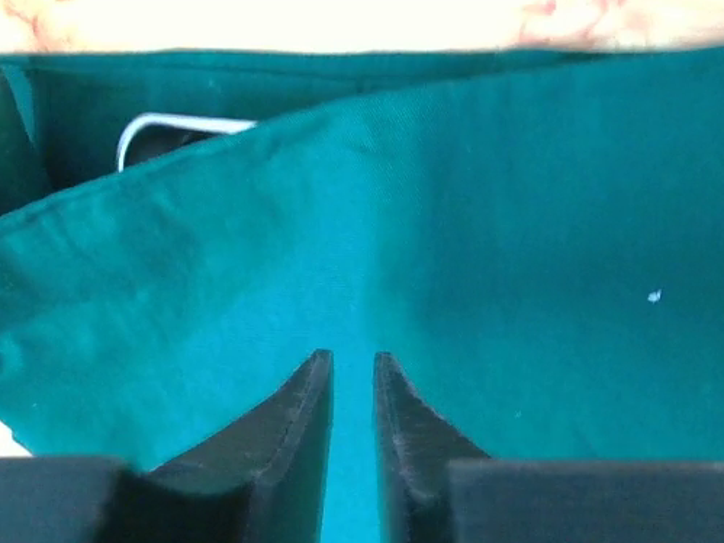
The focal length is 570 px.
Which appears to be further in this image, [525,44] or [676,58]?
[525,44]

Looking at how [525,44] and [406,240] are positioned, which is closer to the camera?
[525,44]

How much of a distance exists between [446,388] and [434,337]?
0.063ft

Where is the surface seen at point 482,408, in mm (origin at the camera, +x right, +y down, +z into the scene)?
(43, 49, 200)

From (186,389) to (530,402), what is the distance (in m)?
0.167

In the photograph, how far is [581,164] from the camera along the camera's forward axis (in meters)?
0.172

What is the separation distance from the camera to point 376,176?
20.8cm

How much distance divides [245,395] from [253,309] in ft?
0.142

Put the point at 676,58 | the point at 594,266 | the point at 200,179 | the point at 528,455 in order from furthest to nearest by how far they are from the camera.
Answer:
the point at 200,179, the point at 528,455, the point at 594,266, the point at 676,58

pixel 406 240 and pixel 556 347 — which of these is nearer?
pixel 556 347

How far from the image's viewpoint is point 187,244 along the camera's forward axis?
0.783ft

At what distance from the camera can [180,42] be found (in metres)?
0.275

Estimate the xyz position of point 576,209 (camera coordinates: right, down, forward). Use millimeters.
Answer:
(67, -19, 174)

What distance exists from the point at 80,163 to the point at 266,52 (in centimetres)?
16.5

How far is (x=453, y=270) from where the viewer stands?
199 millimetres

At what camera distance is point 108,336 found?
0.878 ft

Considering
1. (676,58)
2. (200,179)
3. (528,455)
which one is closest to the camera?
(676,58)

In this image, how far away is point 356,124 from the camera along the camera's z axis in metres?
0.207

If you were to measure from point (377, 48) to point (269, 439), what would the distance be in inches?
6.60

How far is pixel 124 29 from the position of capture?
298 millimetres

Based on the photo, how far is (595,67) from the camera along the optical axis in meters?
0.165

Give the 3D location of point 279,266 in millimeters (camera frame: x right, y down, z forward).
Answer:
(-35, -2, 239)

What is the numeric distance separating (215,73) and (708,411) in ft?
0.778
